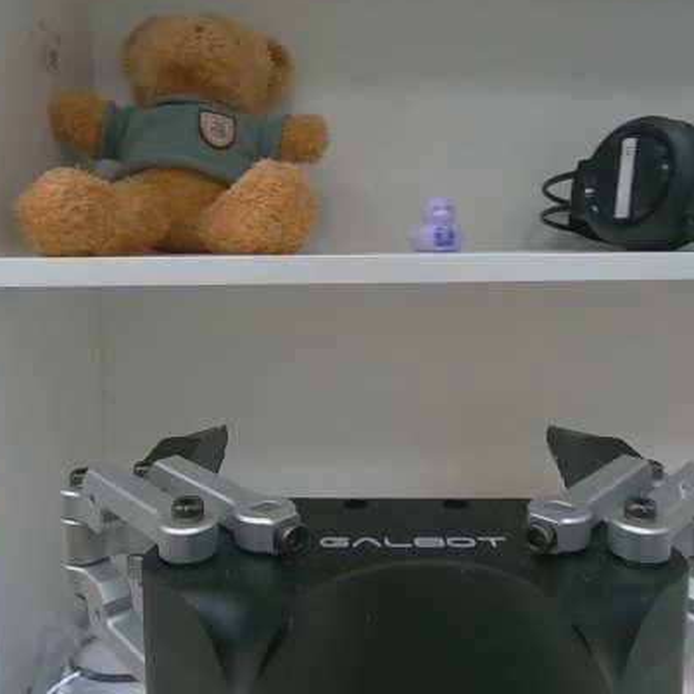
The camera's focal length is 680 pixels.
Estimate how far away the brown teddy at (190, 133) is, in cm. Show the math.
Physical span: about 22.2 cm
Edges: (55, 135), (326, 132)
Apparent span = sqrt((326 - 55)^2 + (135 - 132)^2) = 271 px
Distance from the camera = focal length * physical span / apparent span = 680 * 22.2 / 271 = 55.7 cm
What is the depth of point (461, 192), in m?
0.68
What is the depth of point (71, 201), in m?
0.43
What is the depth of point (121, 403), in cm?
67.4
